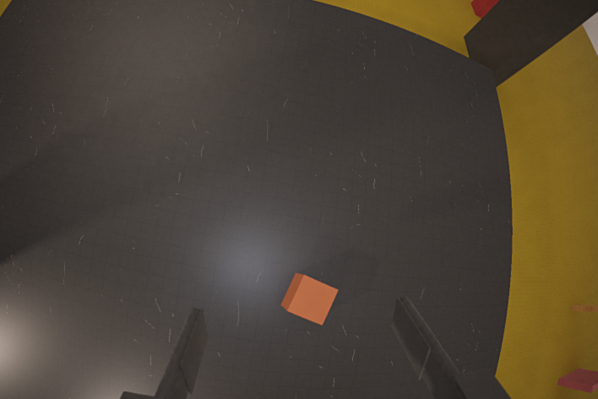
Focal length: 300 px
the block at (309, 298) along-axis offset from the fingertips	3.0 in
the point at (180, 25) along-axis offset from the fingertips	8.4 in
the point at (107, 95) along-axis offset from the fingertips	6.4 in
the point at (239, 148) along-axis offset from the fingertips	6.2 in
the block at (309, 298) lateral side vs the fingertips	Right
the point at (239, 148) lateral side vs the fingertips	Left
